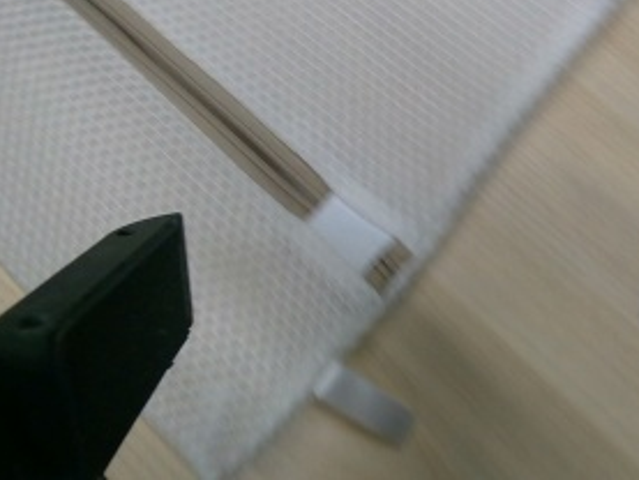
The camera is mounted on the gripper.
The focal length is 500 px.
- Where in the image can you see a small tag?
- (363, 402)
